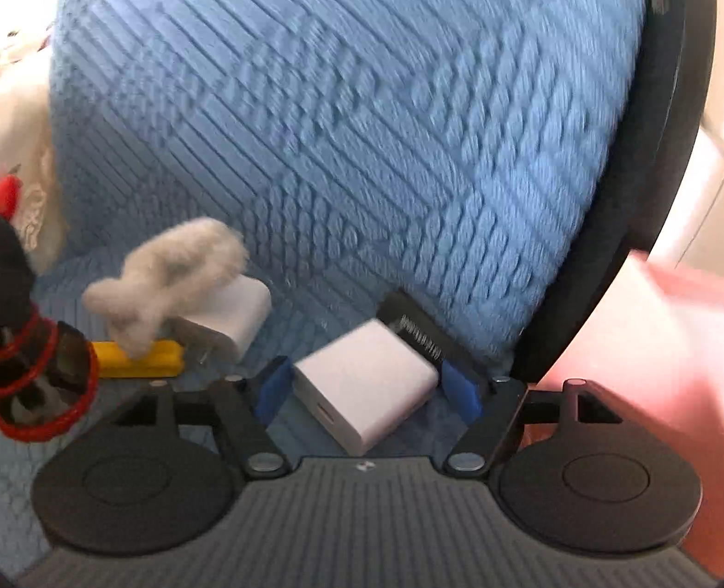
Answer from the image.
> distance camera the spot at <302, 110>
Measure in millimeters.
158
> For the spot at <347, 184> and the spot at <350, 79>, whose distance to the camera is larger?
spot at <347, 184>
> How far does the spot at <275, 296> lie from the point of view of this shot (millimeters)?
218
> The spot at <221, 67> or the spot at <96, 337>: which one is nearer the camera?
spot at <221, 67>
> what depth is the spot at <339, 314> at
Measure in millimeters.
215
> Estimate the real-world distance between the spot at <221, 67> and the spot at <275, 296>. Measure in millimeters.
146
